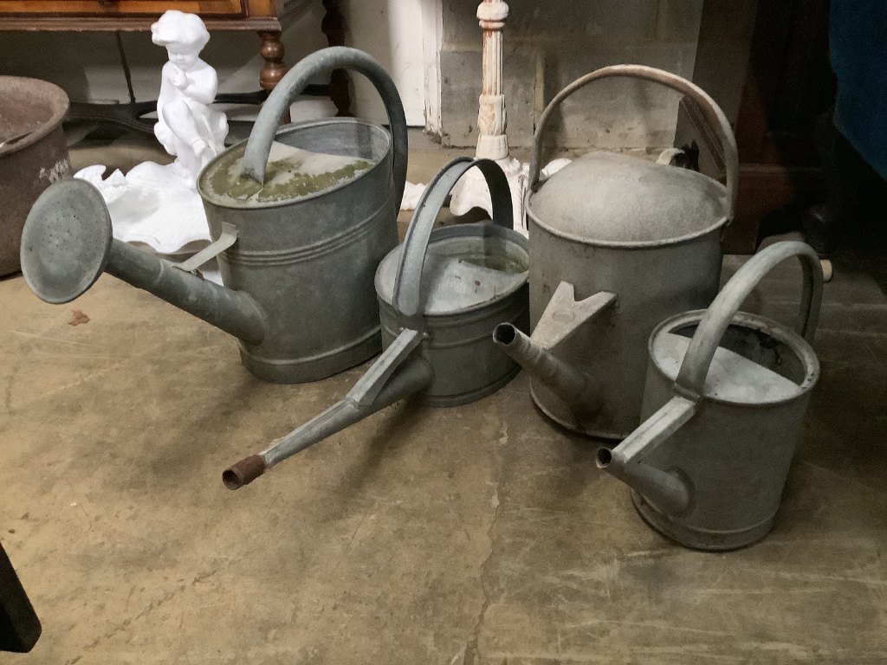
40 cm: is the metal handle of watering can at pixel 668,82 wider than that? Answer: Nope
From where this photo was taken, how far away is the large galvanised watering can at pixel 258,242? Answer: ~185 cm
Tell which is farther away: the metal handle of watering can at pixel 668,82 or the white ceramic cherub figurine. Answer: The white ceramic cherub figurine
